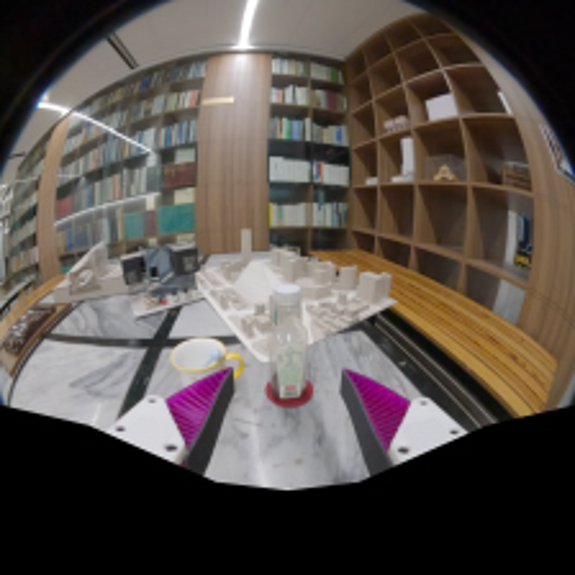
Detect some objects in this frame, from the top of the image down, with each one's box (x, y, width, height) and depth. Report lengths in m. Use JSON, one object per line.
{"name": "wooden bookshelf", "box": [267, 54, 103, 200], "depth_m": 2.699}
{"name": "white box", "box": [400, 136, 16, 39], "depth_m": 1.313}
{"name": "white architectural city model", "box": [195, 241, 200, 121], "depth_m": 0.817}
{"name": "clear glass bottle", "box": [270, 285, 38, 115], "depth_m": 0.329}
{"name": "white cup with yellow rim", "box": [169, 339, 75, 49], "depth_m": 0.370}
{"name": "red round coaster", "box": [267, 382, 46, 26], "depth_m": 0.382}

